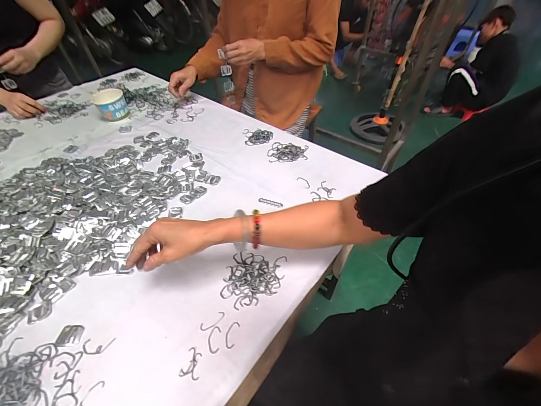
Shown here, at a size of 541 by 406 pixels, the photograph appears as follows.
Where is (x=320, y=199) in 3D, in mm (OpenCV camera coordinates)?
(117, -9, 580)

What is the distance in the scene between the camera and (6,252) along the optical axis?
466mm

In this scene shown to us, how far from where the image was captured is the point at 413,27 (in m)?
1.684

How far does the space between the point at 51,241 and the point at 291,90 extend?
2.712 feet

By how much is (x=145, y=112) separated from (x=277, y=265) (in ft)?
2.427

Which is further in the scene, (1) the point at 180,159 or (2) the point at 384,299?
(2) the point at 384,299

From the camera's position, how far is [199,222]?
37.4 centimetres

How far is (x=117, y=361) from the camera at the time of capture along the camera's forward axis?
0.370m

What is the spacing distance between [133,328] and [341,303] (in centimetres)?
97.6

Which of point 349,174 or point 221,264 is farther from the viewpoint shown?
point 349,174

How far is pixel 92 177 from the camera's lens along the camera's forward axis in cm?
61.8

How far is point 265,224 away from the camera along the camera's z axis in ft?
1.219

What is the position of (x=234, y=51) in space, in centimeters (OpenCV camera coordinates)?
(-10.8, -45.5, 74.9)

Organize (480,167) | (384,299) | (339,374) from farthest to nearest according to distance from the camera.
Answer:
(384,299)
(339,374)
(480,167)

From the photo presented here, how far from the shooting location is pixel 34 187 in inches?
22.01

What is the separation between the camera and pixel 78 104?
0.925 m

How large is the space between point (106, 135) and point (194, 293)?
0.636m

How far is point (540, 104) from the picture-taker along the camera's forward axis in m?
0.169

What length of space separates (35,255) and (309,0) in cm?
95.5

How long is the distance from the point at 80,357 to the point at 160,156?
0.482m

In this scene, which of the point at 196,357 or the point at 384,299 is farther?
the point at 384,299

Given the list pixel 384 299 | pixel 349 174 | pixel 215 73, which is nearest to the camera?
pixel 349 174

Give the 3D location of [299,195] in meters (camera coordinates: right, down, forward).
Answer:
(0.069, -0.018, 0.586)
